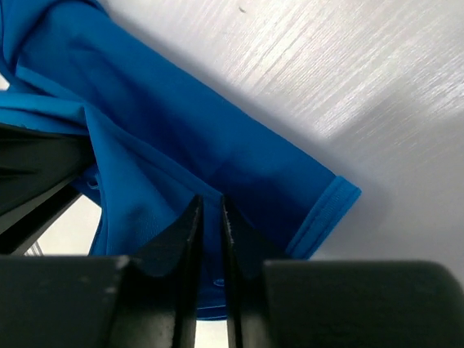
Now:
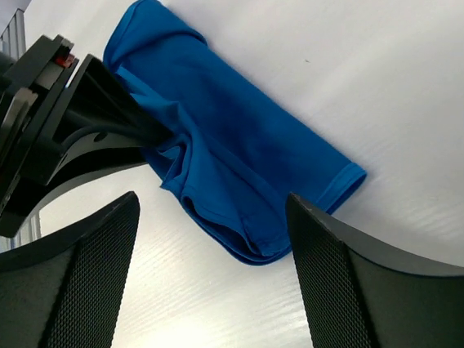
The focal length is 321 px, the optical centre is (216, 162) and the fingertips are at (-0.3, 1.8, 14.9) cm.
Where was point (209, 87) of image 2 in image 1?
[120, 76]
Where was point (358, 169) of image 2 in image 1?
[349, 187]
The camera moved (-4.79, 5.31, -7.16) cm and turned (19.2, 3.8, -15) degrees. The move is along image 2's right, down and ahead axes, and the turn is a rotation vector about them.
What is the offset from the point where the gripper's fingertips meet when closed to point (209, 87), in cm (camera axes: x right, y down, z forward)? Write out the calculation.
Same point in image 1: (120, 76)
Lens distortion: small
Without the rotation = (120, 76) rotated by (-19.2, -3.8, 15) degrees = (112, 160)
Disparity in x = 112 - 209 = -97 px
Pixels from centre = 112 - 216 = -104 px
Depth = (focal length * move right - pixels from centre * move ahead) / disparity = (321 * (-4.79) - (-104) * (-7.16)) / (-97) = (-1537.59 - 744.64) / (-97) = -2282.23 / (-97) = 23.5 cm
Right of the camera = (x - centre x) * depth / focal length = (209 - 216) * 23.5 / 321 = -0.5 cm
Down from the camera = (y - centre y) * depth / focal length = (87 - 162) * 23.5 / 321 = -5.5 cm
Offset = (right, down, depth) - fingertips = (-0.5, -5.5, 23.5) - (-0.3, 1.8, 14.9) = (-0.2, -7.3, 8.6) cm
Is that point where the fingertips would close? no
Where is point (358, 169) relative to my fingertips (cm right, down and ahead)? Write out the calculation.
Same point in image 1: (349, 187)
Lens distortion: small
Without the rotation = (349, 187) rotated by (-19.2, -3.8, 15) degrees = (311, 334)
Disparity in y = 334 - 169 = 165 px
Pixels from centre = 334 - 162 = 172 px
Depth = (focal length * move down - pixels from centre * move ahead) / disparity = (321 * 5.31 - 172 * (-7.16)) / 165 = (1704.51 - (-1231.52)) / 165 = 2936.03 / 165 = 17.8 cm
Right of the camera = (x - centre x) * depth / focal length = (358 - 216) * 17.8 / 321 = 7.9 cm
Down from the camera = (y - centre y) * depth / focal length = (169 - 162) * 17.8 / 321 = 0.4 cm
Offset = (right, down, depth) - fingertips = (7.9, 0.4, 17.8) - (-0.3, 1.8, 14.9) = (8.2, -1.4, 2.9) cm
Is that point where the fingertips would close? no
